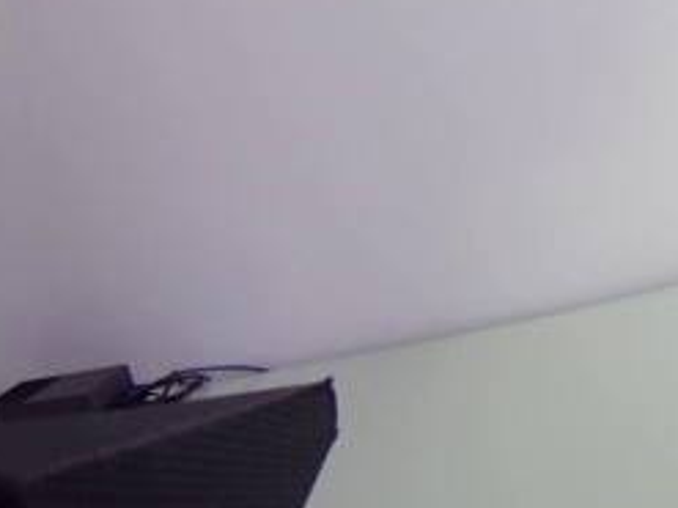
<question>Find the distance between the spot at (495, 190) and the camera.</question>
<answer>Around 0.752 m.</answer>
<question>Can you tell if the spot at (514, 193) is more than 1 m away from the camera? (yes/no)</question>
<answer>no</answer>
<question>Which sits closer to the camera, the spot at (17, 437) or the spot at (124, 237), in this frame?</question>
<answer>The spot at (17, 437) is in front.</answer>
